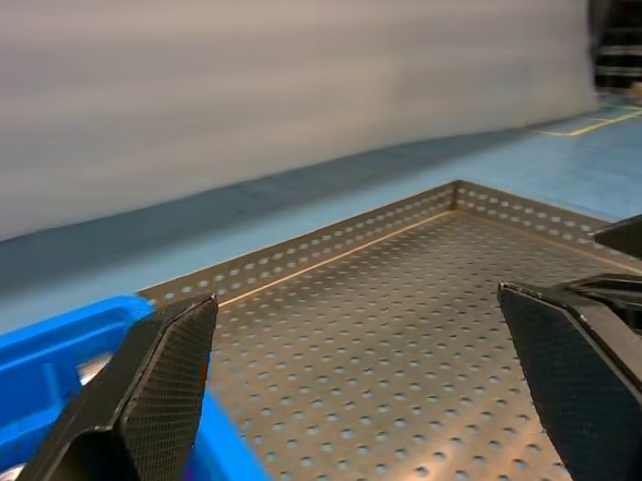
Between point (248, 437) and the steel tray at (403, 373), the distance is 12.5 cm.
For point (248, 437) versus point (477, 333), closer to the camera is point (248, 437).
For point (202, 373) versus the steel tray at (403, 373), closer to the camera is point (202, 373).
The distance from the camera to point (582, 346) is 7.2 cm.
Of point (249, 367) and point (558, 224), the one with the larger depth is point (558, 224).
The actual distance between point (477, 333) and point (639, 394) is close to 32.7 cm.
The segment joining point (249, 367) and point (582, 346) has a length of 30.2 cm.
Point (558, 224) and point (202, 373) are 50.1 cm apart.
